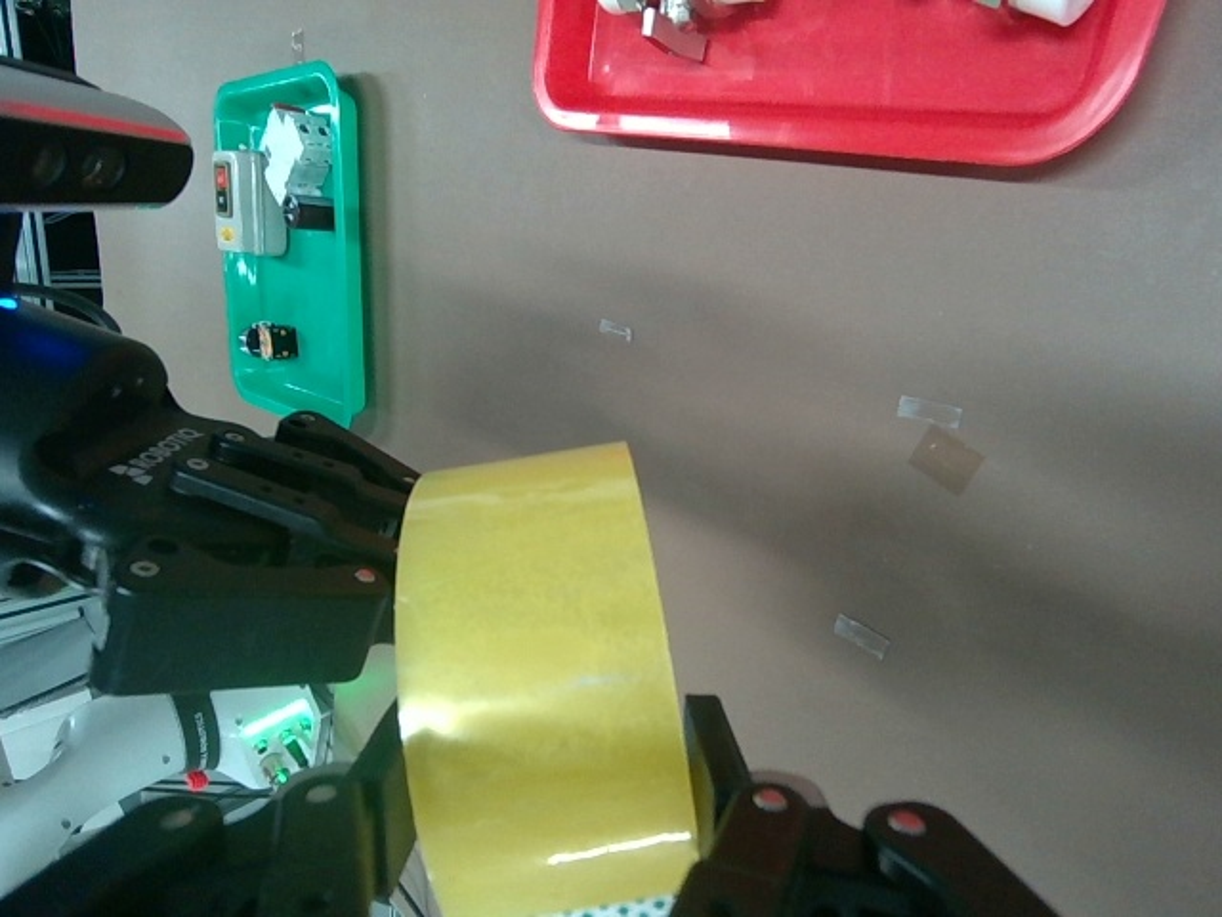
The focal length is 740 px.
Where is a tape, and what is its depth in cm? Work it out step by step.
Pixel: (541, 725)
Opposite edges: (399, 707), (670, 664)
Size in pixels = √((670 - 399)² + (707 - 664)²) = 274 px
True size ≈ 5.7 cm
Distance = focal length · true size / size in pixels = 740 · 5.7 / 274 = 15.4 cm
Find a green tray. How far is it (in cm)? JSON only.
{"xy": [308, 287], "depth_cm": 75.9}
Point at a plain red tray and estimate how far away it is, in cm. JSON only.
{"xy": [944, 81], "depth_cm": 33.4}
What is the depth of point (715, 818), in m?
0.12
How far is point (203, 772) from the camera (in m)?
0.88
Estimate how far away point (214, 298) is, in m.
0.94
